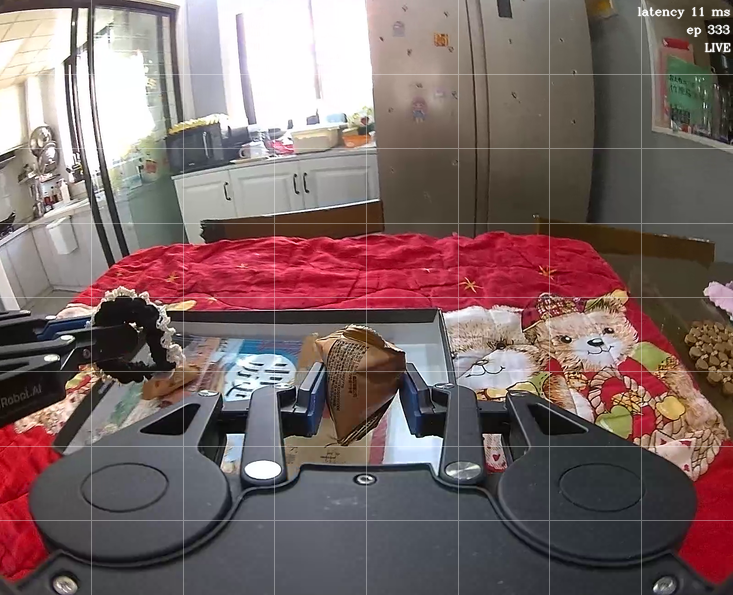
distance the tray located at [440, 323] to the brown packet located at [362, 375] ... 19 cm
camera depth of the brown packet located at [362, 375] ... 13 cm
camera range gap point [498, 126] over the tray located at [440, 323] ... 84 cm
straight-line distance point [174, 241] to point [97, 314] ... 229 cm
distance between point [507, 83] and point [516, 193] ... 45 cm
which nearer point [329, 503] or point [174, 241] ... Point [329, 503]
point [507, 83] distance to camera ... 105 cm
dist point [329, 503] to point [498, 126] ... 138 cm
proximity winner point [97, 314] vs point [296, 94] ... Point [97, 314]
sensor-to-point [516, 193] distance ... 124 cm
